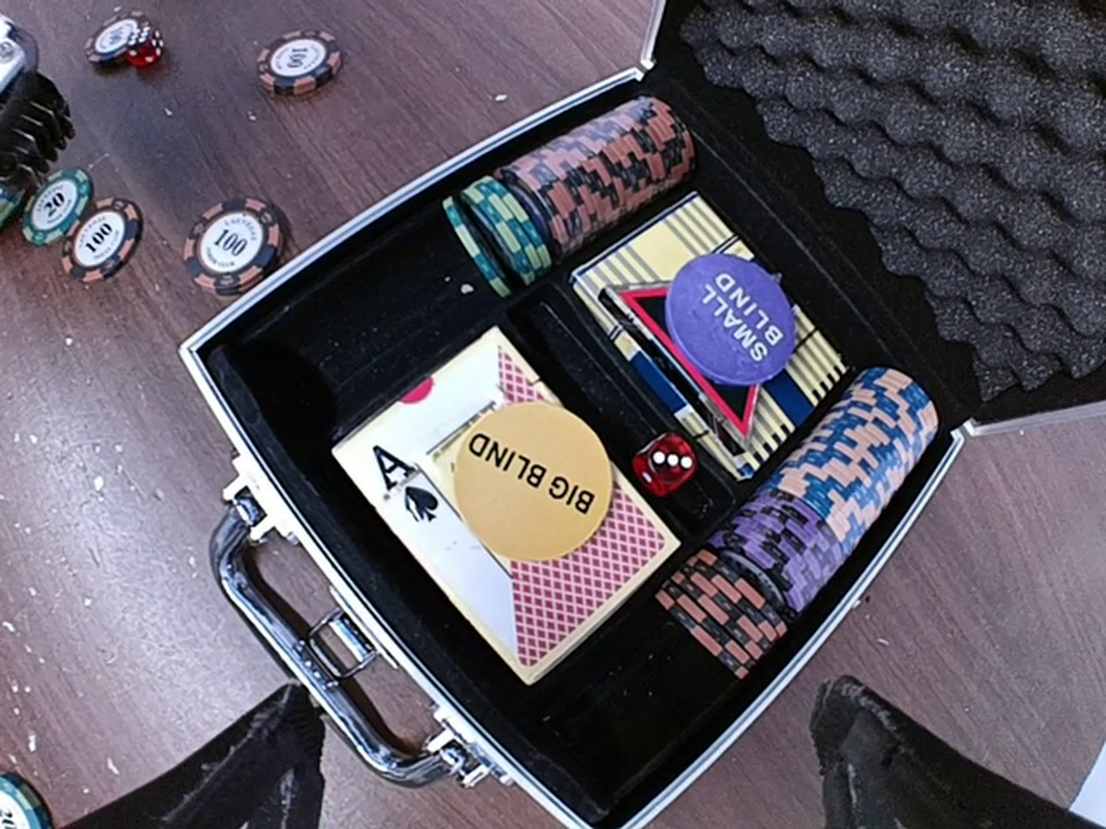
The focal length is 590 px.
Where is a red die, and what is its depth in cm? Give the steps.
Position in the image: (666, 461)
Edge pixels: (651, 444), (683, 483)
Size in pixels = √((683 − 651)² + (483 − 444)²) = 50 px
True size ≈ 1.7 cm
Distance from the camera = focal length × true size ÷ size in pixels = 590 × 1.7 ÷ 50 = 20.1 cm
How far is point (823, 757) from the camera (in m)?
0.09
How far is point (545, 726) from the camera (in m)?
0.16
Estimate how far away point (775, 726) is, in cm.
19.3
